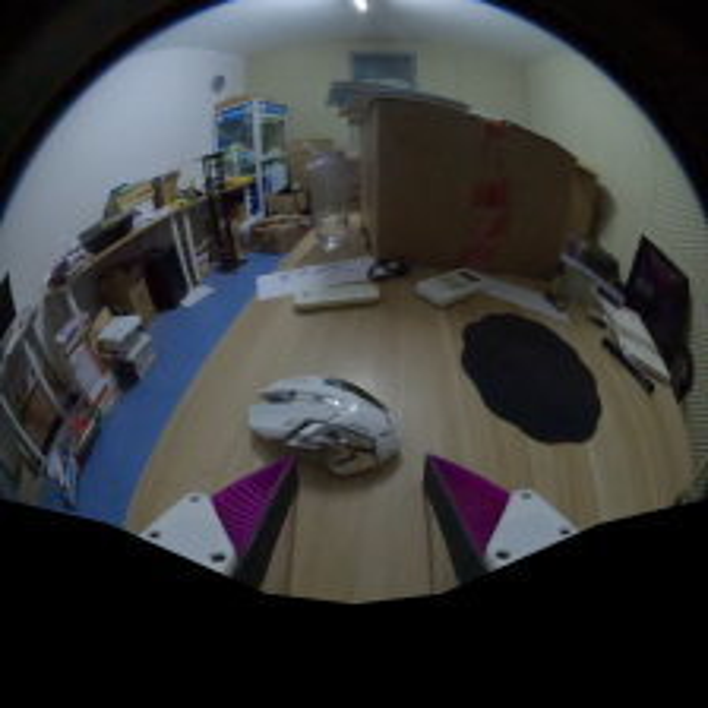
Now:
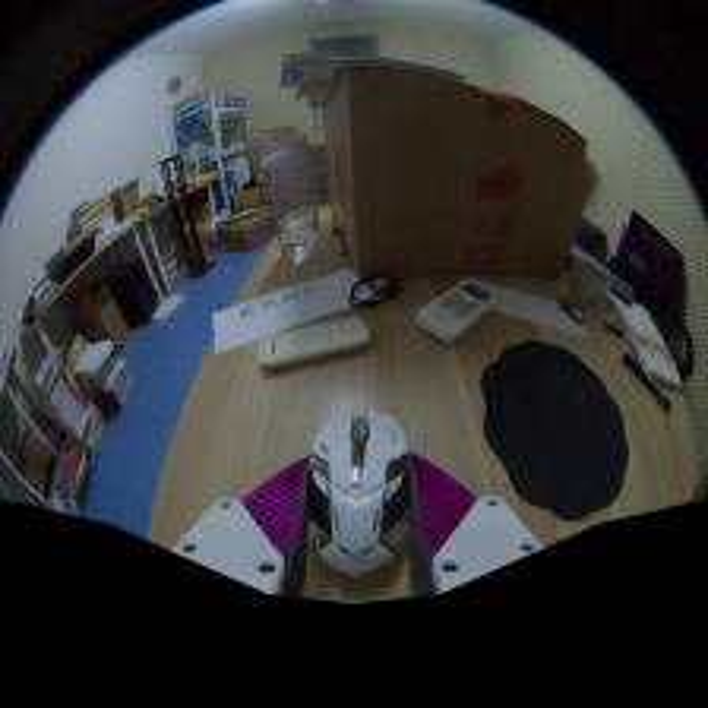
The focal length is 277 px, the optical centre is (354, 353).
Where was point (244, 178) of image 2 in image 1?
[280, 184]
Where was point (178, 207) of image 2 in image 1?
[215, 203]
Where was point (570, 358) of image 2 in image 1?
[545, 330]
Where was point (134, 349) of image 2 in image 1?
[159, 329]
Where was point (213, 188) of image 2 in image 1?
[249, 190]
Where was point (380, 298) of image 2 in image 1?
[391, 275]
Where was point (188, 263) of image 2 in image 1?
[219, 258]
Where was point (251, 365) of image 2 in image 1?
[285, 308]
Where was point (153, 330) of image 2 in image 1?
[179, 314]
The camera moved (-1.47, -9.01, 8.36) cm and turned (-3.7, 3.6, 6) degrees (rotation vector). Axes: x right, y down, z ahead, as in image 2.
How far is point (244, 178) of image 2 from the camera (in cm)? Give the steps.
In image 1: (280, 184)
Lens distortion: too large to triangulate
Depth ≈ 259.9 cm
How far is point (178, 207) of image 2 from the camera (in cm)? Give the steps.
In image 1: (215, 203)
Lens distortion: too large to triangulate
Depth ≈ 174.5 cm
